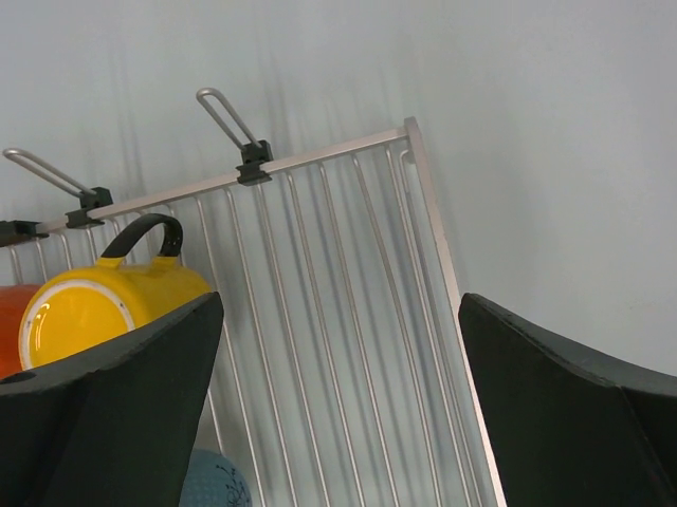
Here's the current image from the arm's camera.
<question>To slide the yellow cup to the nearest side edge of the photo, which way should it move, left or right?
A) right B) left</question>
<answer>B)</answer>
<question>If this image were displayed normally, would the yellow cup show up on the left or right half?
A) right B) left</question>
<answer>B)</answer>
